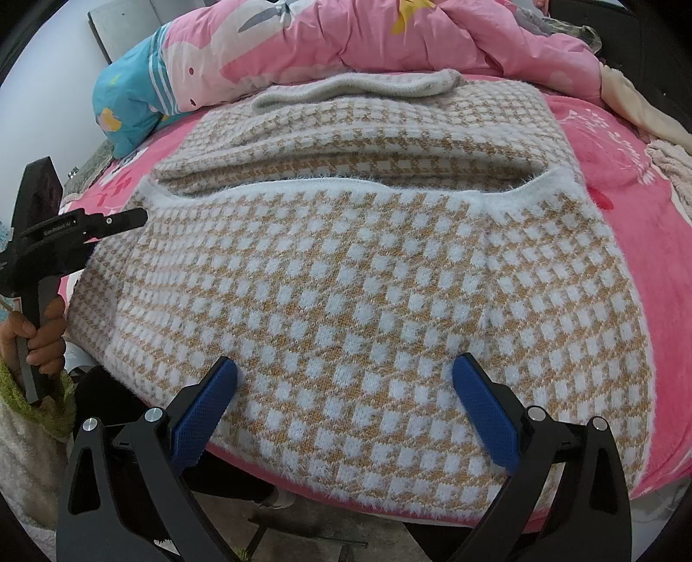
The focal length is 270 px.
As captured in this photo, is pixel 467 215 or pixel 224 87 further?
pixel 224 87

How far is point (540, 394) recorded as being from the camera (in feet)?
0.270

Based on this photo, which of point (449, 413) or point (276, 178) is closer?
point (449, 413)

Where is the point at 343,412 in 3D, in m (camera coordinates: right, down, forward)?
(0.000, 0.048, 0.093)

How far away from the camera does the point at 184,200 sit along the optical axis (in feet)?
0.654

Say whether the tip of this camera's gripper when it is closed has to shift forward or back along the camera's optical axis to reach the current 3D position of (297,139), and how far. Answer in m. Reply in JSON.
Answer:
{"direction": "forward", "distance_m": 0.030}

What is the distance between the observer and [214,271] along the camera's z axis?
13.2 centimetres

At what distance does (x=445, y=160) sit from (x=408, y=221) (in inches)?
2.20

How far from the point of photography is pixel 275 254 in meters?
0.128

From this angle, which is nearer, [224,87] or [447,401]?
[447,401]

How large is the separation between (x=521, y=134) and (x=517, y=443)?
0.631ft

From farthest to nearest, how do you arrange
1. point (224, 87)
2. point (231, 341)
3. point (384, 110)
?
point (224, 87) > point (384, 110) > point (231, 341)

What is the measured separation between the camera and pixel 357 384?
0.097 meters

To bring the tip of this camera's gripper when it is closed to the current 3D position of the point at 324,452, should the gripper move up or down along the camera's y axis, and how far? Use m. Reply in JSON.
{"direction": "down", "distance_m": 0.027}

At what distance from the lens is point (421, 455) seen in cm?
8.6

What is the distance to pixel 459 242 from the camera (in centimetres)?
11.7

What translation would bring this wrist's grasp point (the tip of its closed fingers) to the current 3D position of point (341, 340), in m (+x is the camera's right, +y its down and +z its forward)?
(-0.001, -0.015, -0.024)

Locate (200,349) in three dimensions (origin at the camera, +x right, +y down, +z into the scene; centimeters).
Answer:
(-6.8, 3.0, 11.2)

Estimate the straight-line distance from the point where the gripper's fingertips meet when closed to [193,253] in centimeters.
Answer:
11.0

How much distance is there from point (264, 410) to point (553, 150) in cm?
22.8

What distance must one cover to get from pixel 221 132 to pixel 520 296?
30.4 cm

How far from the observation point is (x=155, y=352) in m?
0.119

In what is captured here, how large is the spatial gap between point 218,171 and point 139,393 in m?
0.185

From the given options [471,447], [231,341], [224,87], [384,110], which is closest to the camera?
[471,447]

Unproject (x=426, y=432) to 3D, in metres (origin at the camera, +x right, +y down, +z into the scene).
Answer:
(0.032, 0.056, 0.089)

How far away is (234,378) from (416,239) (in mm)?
102

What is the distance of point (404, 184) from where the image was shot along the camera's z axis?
0.526 feet
